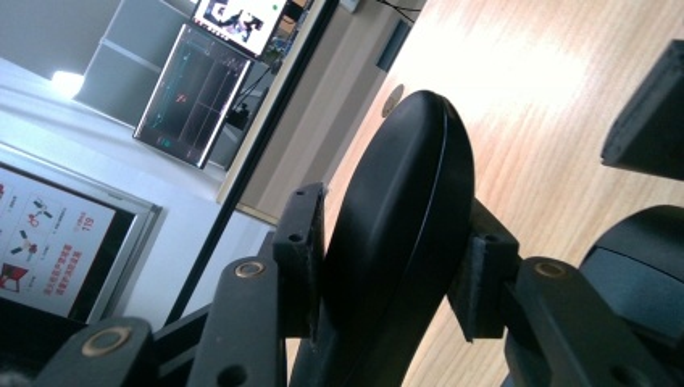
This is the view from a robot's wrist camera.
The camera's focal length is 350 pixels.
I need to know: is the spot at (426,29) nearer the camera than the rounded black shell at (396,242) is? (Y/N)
N
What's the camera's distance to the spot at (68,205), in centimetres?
128.5
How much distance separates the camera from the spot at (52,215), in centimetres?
127.3
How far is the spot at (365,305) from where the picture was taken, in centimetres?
7.7
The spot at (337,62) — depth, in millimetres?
1469
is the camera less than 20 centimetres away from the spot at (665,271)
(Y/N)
Y
